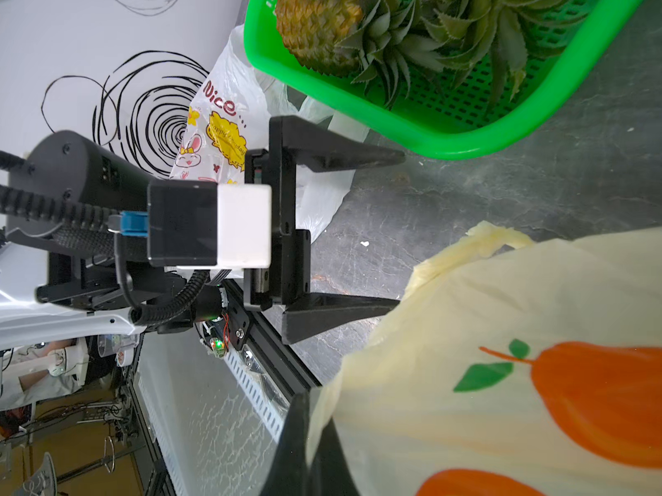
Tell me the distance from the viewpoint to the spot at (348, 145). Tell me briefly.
174 mm, roughly.
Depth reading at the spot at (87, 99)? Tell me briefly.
Somewhere near 487 mm.
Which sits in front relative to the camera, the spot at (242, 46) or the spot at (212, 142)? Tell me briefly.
The spot at (242, 46), by the look of it.
